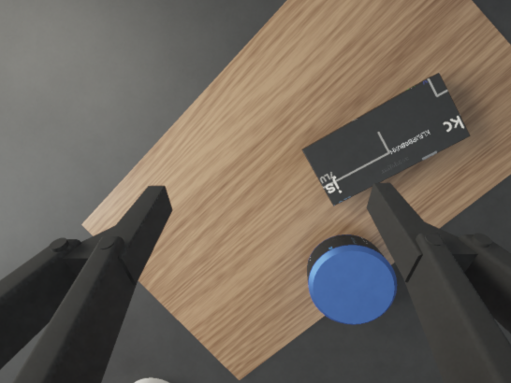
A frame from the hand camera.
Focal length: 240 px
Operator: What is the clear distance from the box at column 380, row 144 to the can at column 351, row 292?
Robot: Approx. 1.5 inches.
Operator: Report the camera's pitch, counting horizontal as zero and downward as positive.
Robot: Approx. 75 degrees.
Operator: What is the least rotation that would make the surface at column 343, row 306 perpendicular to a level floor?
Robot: Approx. 90 degrees.
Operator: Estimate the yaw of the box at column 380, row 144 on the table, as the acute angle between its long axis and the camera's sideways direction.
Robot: Approx. 31 degrees.
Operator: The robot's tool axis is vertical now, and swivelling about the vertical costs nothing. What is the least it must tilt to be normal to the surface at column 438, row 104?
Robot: Approx. 0 degrees.
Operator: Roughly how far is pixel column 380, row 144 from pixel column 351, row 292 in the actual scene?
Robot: Approx. 5.8 inches.
